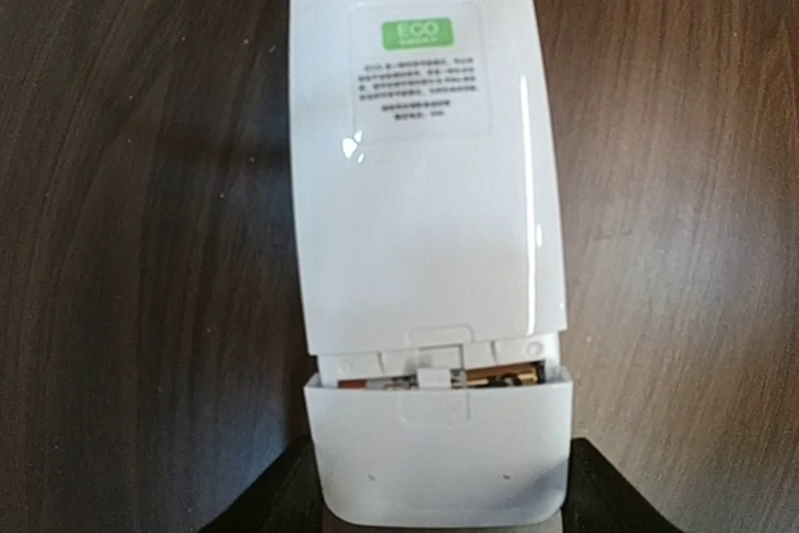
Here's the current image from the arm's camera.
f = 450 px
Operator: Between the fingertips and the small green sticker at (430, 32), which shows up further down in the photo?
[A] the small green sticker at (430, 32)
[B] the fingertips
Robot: B
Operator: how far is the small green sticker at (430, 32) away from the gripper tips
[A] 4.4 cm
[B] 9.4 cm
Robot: B
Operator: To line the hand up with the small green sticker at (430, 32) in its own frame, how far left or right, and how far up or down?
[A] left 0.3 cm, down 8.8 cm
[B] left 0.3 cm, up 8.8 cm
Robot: B
